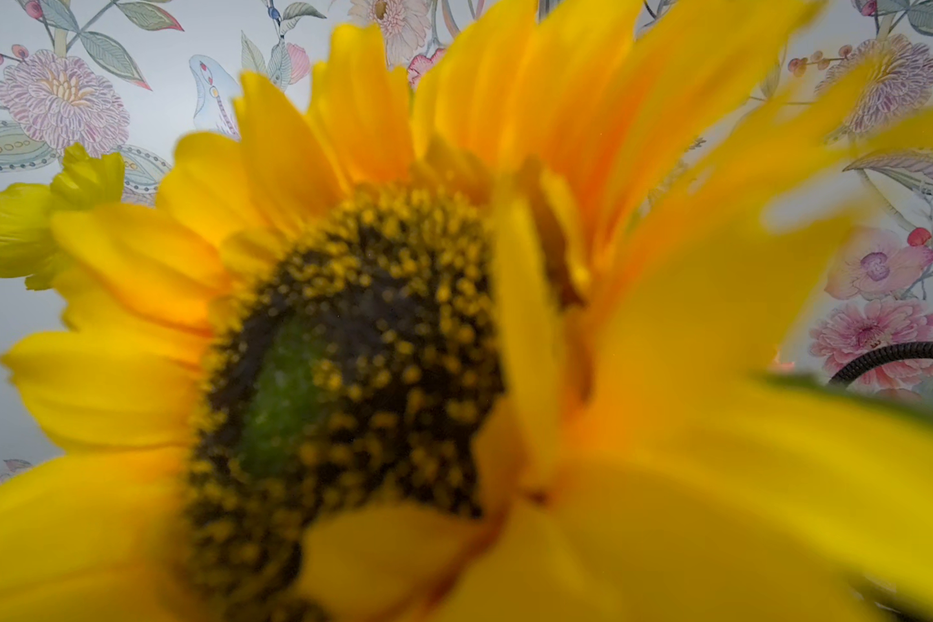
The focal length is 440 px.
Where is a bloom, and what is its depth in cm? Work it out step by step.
Position in the image: (63, 103)
Opposite edges: (29, 136), (100, 76)
Apparent span = √((100 - 29)² + (136 - 76)²) = 93 px
Physical span ≈ 9.0 cm
Distance from the camera = focal length × physical span / apparent span = 440 × 9.0 / 93 = 42.6 cm
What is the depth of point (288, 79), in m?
0.575
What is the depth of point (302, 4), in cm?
57.5
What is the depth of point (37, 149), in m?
0.436
